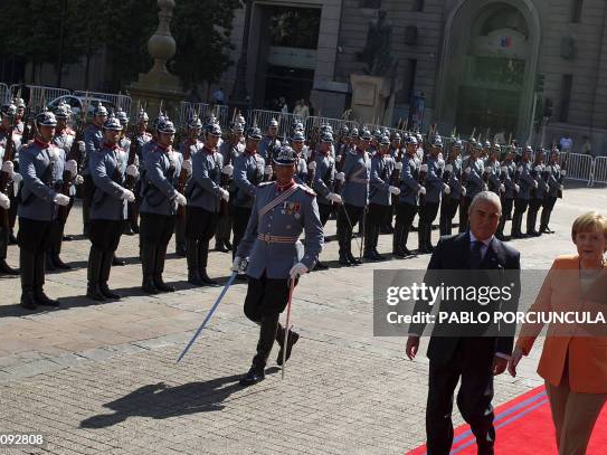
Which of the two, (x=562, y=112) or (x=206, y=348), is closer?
(x=206, y=348)

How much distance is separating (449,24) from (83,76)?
19.0 m

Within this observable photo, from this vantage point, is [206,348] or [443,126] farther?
[443,126]

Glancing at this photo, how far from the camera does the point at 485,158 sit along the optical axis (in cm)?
2371

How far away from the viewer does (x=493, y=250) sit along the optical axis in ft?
24.6

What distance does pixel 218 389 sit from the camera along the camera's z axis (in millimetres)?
9771

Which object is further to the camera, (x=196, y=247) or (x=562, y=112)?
(x=562, y=112)

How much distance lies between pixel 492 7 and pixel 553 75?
15.9ft

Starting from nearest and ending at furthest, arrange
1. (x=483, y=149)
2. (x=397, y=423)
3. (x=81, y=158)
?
(x=397, y=423), (x=81, y=158), (x=483, y=149)

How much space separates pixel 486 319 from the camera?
24.4 ft

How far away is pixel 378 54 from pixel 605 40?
32.7ft

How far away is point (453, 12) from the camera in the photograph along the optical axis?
53.3 m

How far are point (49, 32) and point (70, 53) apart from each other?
1477 millimetres

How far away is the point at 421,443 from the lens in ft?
28.7

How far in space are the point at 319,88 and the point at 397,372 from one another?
128 feet

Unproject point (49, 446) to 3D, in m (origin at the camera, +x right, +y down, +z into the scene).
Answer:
(-1.71, 1.48, 7.79)

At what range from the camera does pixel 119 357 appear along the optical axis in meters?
10.5

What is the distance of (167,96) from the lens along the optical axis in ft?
97.6

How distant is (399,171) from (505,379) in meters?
8.61

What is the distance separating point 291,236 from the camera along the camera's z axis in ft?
33.6

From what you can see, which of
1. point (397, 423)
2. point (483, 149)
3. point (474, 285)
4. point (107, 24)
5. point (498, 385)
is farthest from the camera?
point (107, 24)

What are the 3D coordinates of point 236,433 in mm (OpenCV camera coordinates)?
(-497, 1523, 8551)

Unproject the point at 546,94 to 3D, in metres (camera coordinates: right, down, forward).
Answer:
(10.78, -5.91, 51.24)
